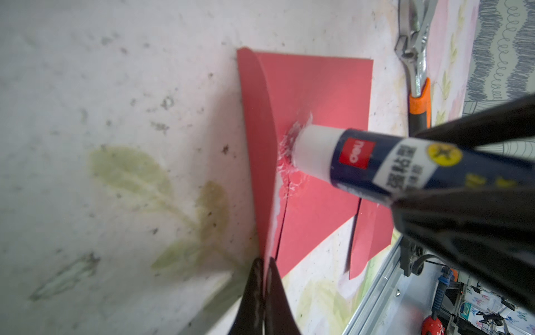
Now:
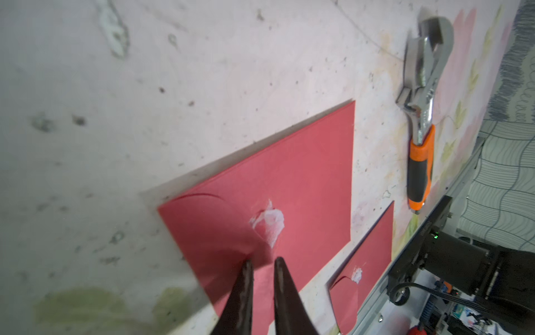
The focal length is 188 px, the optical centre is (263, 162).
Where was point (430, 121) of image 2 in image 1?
[425, 73]
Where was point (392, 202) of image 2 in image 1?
hidden
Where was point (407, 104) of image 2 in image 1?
[404, 51]
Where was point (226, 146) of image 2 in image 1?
[260, 39]
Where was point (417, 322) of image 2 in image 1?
[430, 312]
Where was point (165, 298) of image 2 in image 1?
[207, 193]
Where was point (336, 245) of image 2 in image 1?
hidden
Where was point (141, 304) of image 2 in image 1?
[186, 191]
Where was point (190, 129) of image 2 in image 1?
[231, 9]
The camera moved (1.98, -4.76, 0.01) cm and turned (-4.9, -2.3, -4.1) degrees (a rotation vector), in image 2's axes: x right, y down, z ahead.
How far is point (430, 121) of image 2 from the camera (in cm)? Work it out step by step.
In image 1: (425, 73)
Lens distortion: small
Corrected for the turn = (425, 73) rotated by (4.9, 2.3, 4.1) degrees = (454, 62)
Parallax in y = 62 − 121 = -59 px
Pixels from centre = 62 − 162 = -100 px
Depth = (focal length × move down − pixels from centre × move ahead) ÷ parallax = (188 × (-4.76) − (-100) × 0.01) ÷ (-59) = (-894.88 − (-1)) ÷ (-59) = -893.88 ÷ (-59) = 15.2 cm
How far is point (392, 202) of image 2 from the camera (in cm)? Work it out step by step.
In image 1: hidden, so can't triangulate
Estimated depth ≈ 19.3 cm
